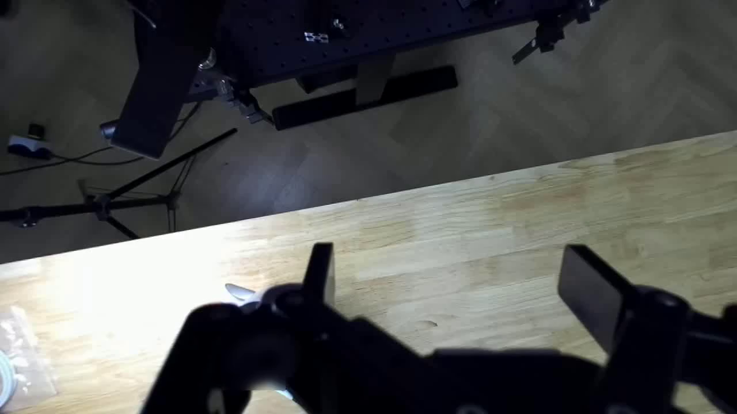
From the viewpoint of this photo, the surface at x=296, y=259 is 70.8 cm away.
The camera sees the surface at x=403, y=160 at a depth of 144.1 cm.
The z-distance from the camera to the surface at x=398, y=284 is 72.1 cm.
